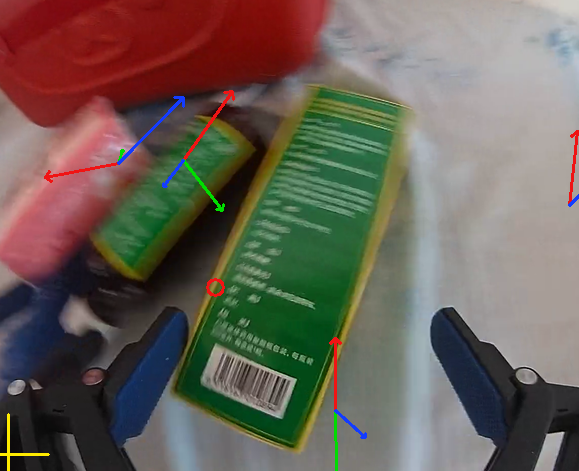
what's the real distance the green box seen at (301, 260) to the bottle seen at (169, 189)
Approximately 7.2 cm.
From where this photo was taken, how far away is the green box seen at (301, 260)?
Approximately 11.1 cm.
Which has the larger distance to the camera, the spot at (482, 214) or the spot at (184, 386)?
The spot at (482, 214).
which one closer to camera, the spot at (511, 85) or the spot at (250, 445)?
The spot at (250, 445).
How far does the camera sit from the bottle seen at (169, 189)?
Approximately 13.7 cm.
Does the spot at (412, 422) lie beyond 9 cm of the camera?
Yep.
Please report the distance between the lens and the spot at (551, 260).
Approximately 13.9 cm.
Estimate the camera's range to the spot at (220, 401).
Approximately 9.8 cm.
